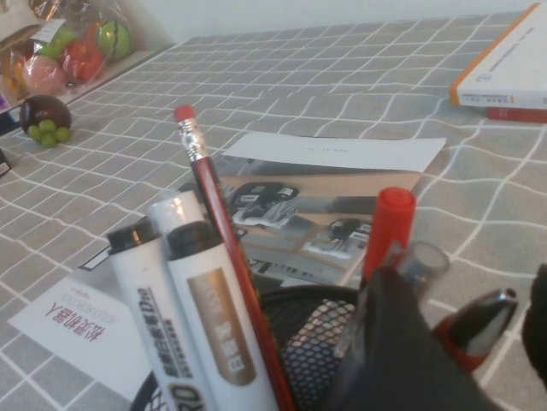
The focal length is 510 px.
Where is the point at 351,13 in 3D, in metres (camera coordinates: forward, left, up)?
(0.782, -0.128, 0.298)

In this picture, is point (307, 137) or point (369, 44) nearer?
point (307, 137)

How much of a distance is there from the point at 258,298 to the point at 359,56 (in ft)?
1.809

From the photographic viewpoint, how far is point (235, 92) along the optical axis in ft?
2.229

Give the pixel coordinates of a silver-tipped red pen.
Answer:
(479, 316)

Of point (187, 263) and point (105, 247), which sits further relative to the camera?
point (105, 247)

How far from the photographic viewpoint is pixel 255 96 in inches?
25.33

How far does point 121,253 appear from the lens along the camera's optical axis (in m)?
0.151

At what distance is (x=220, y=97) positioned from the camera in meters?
0.679

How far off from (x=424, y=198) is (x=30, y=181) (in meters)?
0.469

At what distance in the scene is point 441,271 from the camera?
0.386ft

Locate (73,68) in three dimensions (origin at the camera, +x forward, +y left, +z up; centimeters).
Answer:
(100.4, 37.1, 27.5)

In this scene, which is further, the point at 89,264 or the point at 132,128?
the point at 132,128

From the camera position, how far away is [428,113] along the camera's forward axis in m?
0.470

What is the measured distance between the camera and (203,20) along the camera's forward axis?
0.986 metres

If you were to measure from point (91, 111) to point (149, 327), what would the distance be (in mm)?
718

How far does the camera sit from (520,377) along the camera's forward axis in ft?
0.756

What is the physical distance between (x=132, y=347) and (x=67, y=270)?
133 millimetres
